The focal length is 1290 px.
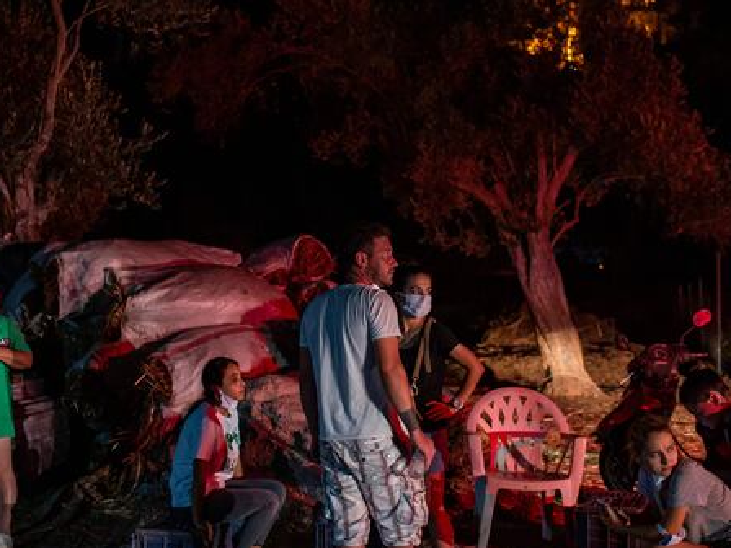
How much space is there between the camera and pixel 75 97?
14.4 metres

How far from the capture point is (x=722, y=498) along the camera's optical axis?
5788mm

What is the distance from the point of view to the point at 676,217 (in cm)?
1708

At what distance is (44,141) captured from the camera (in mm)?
13832

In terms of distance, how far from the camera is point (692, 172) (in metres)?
16.4

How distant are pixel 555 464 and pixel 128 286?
3980mm

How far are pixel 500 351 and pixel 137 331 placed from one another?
12.0 m

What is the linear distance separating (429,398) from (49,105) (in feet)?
26.5

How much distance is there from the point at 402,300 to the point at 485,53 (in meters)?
10.8

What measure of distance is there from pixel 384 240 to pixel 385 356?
2.05 ft

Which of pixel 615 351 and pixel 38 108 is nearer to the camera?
pixel 38 108

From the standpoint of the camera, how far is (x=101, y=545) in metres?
8.46

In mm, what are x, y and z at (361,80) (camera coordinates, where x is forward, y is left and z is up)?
(18217, 57, 2746)

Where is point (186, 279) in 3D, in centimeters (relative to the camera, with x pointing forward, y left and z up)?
(992, 138, -4)

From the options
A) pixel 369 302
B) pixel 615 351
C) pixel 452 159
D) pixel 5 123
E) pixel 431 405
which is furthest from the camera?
pixel 615 351

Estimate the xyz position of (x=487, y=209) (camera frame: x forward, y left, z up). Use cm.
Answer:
(1865, -177, 94)

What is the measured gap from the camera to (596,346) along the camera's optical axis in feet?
66.8

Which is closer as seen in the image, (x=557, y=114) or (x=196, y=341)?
(x=196, y=341)

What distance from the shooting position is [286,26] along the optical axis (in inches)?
730

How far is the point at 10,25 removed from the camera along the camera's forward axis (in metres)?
14.4

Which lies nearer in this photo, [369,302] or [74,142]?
[369,302]

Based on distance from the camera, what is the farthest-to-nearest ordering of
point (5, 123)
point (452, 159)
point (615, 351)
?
point (615, 351), point (452, 159), point (5, 123)

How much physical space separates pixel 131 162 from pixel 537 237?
589cm
